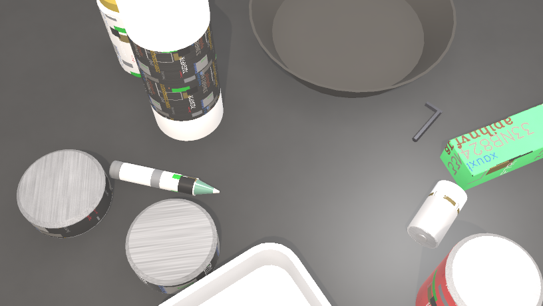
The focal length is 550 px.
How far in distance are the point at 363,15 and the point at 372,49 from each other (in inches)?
2.12

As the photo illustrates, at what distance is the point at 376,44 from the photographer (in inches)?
26.06

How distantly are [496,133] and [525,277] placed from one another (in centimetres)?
19.0

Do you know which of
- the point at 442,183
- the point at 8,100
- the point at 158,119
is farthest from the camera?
the point at 8,100

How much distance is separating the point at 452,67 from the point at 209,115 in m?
0.30

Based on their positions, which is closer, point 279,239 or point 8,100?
point 279,239

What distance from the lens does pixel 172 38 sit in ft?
1.50

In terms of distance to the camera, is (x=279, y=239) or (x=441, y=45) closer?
(x=279, y=239)

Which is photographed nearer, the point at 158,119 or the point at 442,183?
the point at 442,183

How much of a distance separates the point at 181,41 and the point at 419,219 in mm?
275

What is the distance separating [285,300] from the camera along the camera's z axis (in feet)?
1.69

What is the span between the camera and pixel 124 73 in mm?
646

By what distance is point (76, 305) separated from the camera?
51.5 centimetres

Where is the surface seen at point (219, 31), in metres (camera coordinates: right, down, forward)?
(-0.064, -0.150, 0.677)

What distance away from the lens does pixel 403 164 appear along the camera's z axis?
0.59m

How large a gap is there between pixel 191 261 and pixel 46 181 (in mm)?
167

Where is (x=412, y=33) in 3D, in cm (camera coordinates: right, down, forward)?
(17.2, -14.6, 67.0)

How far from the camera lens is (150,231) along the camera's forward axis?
1.684 feet

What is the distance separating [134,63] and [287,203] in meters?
0.23

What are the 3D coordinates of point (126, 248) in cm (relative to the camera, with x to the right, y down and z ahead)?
(-13.3, 8.7, 50.8)

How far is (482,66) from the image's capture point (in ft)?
2.13

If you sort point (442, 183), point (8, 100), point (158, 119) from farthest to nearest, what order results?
point (8, 100), point (158, 119), point (442, 183)

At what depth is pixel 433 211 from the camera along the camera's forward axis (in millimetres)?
525
